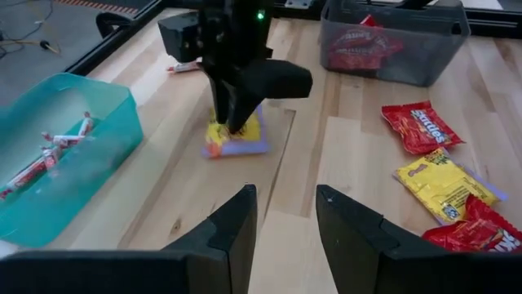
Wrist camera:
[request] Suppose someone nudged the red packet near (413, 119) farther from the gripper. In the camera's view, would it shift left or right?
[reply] right
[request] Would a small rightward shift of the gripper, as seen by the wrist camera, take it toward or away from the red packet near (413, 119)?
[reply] toward
